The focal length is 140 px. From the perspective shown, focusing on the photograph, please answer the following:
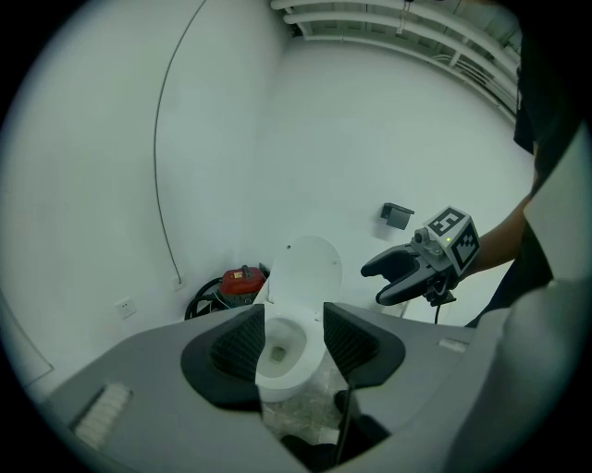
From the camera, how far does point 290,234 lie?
3.478 feet

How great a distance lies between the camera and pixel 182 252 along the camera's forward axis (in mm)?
658

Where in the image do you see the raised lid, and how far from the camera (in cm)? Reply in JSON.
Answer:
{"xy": [310, 269], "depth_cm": 70.6}

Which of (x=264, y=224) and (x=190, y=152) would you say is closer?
(x=190, y=152)

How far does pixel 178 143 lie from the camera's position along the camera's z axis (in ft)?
1.501

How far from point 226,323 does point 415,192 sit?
115.2 centimetres

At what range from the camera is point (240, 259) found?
1.236 metres

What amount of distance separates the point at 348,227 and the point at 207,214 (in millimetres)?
933

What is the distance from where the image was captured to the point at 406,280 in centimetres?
16.9

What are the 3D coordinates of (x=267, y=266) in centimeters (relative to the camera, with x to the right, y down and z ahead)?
(-24.9, 26.2, 117.7)

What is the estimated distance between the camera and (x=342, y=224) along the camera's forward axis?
0.947 m

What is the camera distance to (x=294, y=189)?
0.979 metres

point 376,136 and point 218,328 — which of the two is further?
point 376,136

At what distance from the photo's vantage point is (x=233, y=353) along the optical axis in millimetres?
61

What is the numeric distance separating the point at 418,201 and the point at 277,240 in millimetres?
1075

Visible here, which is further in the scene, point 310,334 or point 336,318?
point 310,334

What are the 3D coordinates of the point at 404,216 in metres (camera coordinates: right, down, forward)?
(0.679, -0.124, 0.747)

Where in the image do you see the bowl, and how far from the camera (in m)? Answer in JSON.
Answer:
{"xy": [277, 349], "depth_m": 0.674}

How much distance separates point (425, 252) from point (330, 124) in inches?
40.05
